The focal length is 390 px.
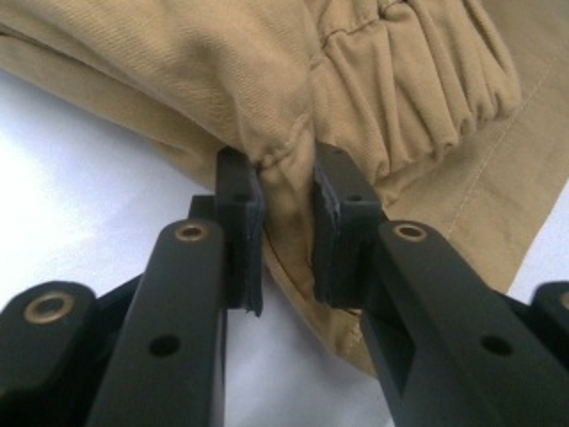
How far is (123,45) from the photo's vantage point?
0.067m

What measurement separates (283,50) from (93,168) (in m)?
0.066

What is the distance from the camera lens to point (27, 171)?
10.4cm

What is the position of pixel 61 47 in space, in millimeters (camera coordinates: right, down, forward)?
(-45, -34, 74)

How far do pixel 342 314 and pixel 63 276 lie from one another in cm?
7.3

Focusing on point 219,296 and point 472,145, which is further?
point 472,145

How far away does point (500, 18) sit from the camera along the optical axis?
12.8 centimetres

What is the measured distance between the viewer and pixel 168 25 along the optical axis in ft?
0.223

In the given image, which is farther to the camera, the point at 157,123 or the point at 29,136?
the point at 29,136

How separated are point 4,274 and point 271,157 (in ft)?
0.259

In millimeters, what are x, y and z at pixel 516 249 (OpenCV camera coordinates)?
(63, 10, 110)

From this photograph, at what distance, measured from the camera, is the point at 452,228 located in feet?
0.333

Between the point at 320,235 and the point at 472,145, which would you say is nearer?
the point at 320,235

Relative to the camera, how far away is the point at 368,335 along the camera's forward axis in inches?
2.86

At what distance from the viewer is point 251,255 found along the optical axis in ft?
0.234

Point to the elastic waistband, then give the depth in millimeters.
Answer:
(411,88), 87 millimeters

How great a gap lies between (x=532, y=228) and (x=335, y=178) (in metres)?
0.072

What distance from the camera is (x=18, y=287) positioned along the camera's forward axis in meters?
0.095
